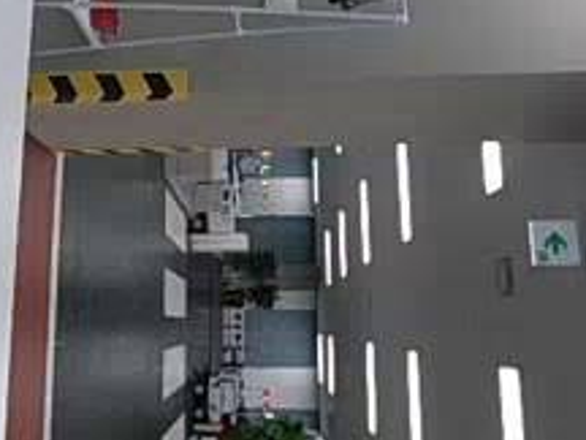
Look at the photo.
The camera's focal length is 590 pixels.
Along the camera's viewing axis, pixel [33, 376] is 8.8 feet out.
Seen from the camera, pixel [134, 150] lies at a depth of 9.7 feet.
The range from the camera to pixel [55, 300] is 9.8 feet.
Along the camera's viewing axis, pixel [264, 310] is 34.3 feet out.
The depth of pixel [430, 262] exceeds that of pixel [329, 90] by 12.0 feet.
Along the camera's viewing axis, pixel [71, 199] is 10.8 feet out.
